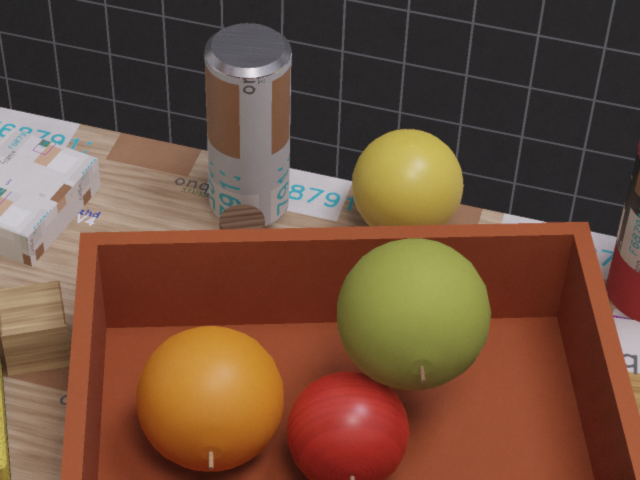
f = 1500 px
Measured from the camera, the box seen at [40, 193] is 96.7 centimeters away.
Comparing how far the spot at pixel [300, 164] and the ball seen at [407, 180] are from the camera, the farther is the spot at pixel [300, 164].
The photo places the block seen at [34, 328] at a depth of 87.0 centimeters.
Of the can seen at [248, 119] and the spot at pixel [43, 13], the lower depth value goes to the can seen at [248, 119].
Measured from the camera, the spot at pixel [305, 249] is 87.8 centimeters away.
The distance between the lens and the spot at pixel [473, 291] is 78.7 centimeters.
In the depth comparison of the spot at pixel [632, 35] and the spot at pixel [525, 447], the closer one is the spot at pixel [525, 447].
